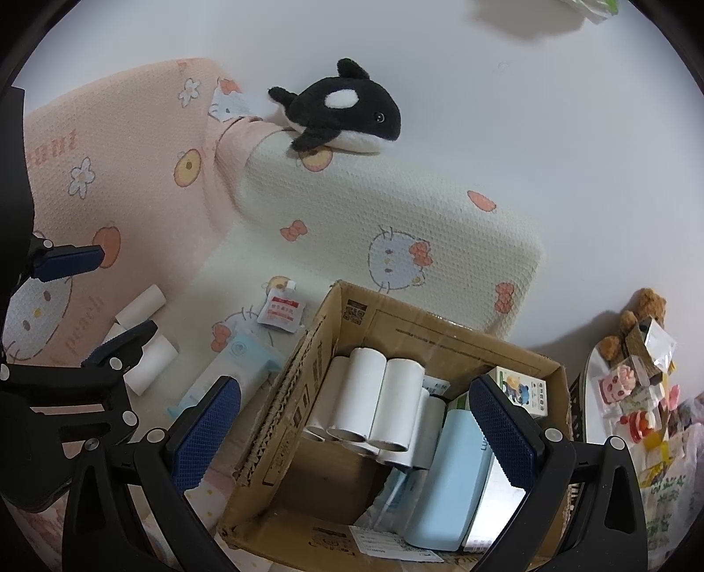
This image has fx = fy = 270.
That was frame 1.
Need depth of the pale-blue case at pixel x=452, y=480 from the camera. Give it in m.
About 0.206 meters.

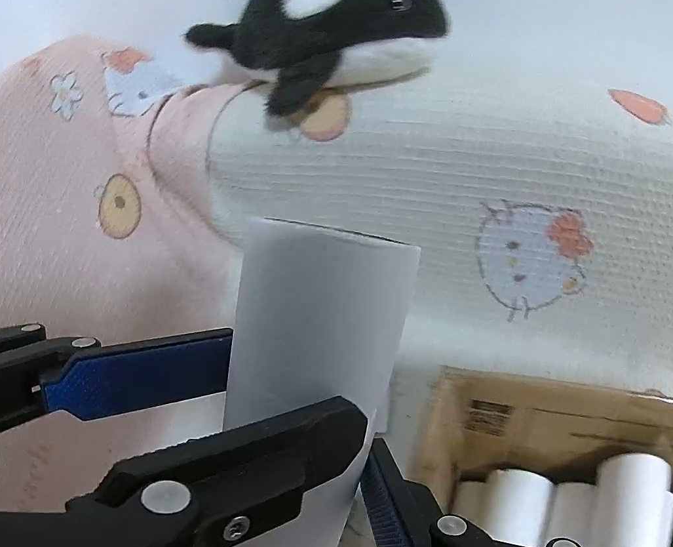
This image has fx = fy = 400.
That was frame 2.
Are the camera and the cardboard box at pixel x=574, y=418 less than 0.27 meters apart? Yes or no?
Yes.

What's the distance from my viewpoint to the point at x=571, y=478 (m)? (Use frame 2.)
About 0.188 meters.

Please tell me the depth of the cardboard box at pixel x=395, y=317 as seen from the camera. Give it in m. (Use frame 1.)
About 0.270 meters.

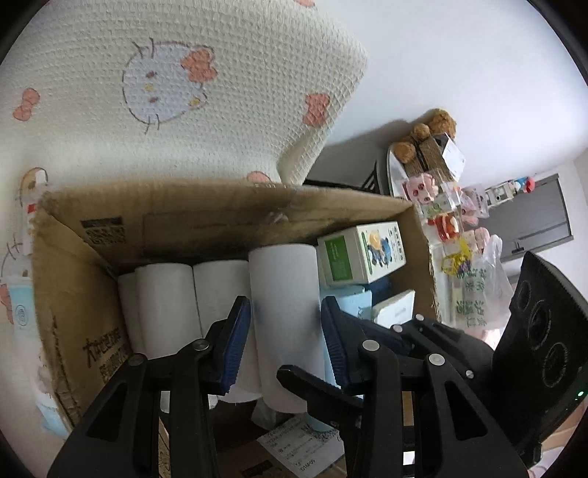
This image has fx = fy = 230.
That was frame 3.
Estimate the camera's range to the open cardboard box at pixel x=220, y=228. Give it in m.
About 0.122 meters.

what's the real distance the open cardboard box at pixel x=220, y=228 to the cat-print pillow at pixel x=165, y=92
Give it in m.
About 0.198 meters.

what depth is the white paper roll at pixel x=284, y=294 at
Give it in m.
About 0.115 meters.

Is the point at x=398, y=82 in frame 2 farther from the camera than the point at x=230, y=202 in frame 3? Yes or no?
Yes.

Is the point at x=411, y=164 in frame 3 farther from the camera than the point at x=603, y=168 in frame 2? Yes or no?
Yes.

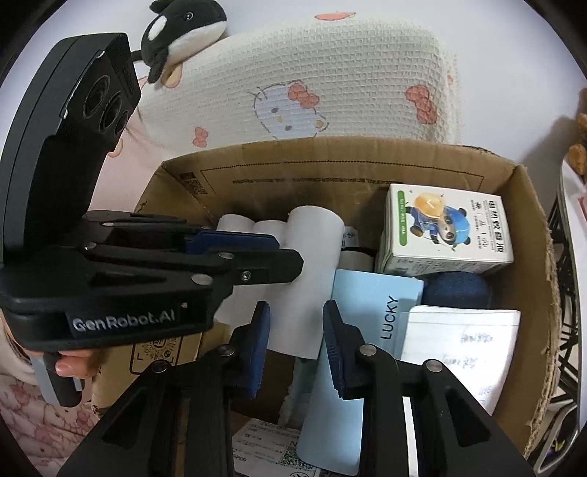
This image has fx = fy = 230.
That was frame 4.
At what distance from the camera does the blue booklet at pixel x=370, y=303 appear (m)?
About 0.123 meters.

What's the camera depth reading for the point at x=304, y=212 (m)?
About 0.152 meters.

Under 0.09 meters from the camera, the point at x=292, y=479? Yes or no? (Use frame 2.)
Yes.

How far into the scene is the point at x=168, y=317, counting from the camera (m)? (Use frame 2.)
About 0.449 meters.

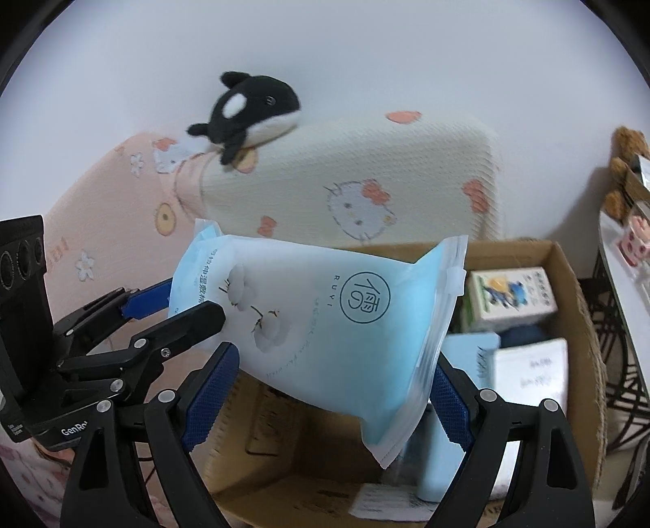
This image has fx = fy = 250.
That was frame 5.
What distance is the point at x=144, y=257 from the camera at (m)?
About 0.442 meters.

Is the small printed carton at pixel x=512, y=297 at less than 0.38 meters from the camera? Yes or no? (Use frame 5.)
Yes.

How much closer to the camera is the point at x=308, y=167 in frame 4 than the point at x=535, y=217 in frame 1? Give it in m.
0.283 meters.

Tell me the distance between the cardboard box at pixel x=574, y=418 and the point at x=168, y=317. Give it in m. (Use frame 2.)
About 0.429 meters.

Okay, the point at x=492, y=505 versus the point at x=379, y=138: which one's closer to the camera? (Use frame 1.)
The point at x=492, y=505.

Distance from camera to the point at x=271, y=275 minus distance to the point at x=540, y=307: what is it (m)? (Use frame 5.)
About -0.033 meters.

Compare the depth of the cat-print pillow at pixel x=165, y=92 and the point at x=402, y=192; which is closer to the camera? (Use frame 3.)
The cat-print pillow at pixel x=165, y=92.

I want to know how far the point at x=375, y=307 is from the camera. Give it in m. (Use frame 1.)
About 0.269 meters.

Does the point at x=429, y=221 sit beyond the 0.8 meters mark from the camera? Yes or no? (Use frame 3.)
No.

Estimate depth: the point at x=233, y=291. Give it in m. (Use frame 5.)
About 0.131 meters.

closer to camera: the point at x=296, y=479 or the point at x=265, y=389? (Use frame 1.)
The point at x=296, y=479.

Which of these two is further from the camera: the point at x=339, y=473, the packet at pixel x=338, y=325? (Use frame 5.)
The point at x=339, y=473.

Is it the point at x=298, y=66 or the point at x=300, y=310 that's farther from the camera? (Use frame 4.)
The point at x=298, y=66.

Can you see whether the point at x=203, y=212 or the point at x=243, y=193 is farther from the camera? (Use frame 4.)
The point at x=203, y=212.

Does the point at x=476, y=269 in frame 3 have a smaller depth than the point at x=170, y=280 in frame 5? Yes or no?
No.

